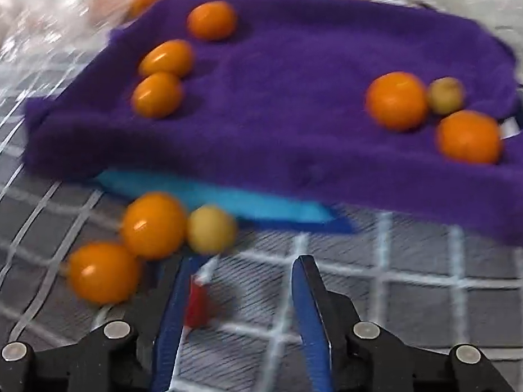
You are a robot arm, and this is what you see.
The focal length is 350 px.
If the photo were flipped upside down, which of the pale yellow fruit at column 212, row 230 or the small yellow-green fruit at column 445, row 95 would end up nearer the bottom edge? the small yellow-green fruit
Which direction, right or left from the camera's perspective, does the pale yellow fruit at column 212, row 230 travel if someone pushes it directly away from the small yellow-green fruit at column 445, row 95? left
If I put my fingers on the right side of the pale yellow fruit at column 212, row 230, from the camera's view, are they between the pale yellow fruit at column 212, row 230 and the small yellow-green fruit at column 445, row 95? yes
